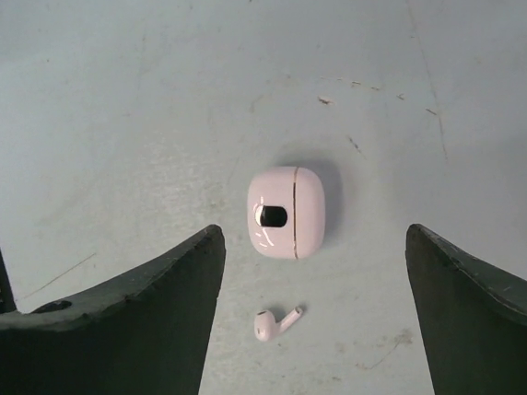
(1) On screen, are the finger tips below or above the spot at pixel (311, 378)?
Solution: above
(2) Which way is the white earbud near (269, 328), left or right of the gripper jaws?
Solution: left
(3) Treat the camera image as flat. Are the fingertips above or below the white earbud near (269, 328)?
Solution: above
